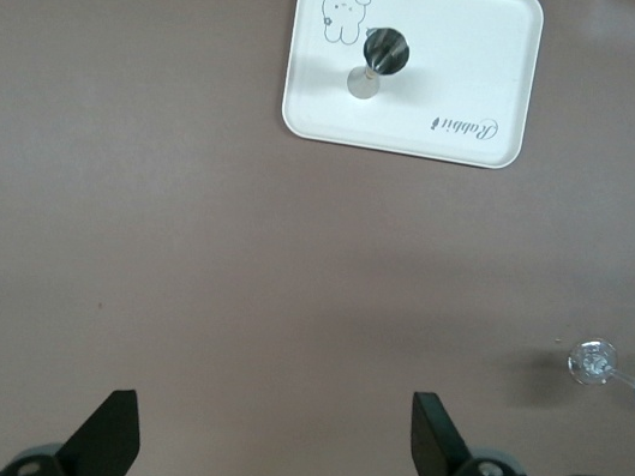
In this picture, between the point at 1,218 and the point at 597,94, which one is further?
the point at 597,94

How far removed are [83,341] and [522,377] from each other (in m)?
0.581

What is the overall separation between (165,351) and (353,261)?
0.266m

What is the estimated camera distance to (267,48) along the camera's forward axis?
22.33 inches

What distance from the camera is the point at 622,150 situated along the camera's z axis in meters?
0.626

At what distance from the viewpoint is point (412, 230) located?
605 millimetres

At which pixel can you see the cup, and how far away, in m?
[378,58], 0.468 m

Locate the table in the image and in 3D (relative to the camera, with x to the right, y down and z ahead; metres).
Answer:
(274, 439), at (-0.057, 0.266, 0.607)

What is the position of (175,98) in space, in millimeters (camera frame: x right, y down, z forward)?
(-172, -169, 560)

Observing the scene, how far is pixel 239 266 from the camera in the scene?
1.918 ft

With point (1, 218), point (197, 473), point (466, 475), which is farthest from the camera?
point (197, 473)

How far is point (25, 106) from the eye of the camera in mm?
542

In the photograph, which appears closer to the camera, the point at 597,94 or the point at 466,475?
the point at 466,475

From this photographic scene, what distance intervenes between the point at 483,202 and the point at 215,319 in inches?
14.85

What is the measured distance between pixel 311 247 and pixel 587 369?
0.418 meters

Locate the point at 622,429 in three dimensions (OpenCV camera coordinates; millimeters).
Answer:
(430, 271, 660)

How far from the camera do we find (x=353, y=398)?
614 mm

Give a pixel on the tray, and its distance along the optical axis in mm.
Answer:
(455,85), 593 mm

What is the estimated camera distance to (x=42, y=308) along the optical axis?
22.19 inches

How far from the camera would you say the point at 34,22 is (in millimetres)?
536
